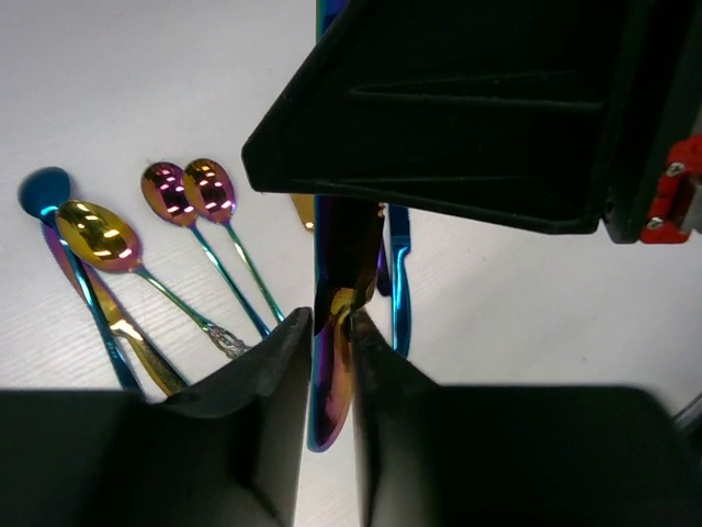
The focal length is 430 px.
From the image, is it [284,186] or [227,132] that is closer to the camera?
[284,186]

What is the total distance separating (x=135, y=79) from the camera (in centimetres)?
38.0

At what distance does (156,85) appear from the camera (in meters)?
0.38

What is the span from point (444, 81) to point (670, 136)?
0.04 meters

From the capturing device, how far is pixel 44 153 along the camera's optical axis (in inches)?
13.84

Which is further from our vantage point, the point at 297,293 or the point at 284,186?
the point at 297,293

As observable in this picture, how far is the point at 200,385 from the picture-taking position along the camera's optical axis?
0.273 feet

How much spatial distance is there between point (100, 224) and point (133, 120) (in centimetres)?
10.9

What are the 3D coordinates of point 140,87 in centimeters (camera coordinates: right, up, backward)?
(-18.4, 16.3, -37.9)

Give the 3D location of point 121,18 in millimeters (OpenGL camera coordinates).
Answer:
(-208, 232, -391)

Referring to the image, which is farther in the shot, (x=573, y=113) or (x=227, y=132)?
(x=227, y=132)

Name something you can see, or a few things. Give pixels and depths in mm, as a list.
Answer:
- white table (166, 76): 386 mm
- slim rainbow-tinted utensil (327, 396): 150 mm

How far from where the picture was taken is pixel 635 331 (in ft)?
1.35

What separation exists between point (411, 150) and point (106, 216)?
0.30 meters

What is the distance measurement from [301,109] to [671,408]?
46.9 cm

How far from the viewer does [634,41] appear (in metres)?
0.07

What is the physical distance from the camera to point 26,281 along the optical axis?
0.33 meters

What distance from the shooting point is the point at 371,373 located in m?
0.09
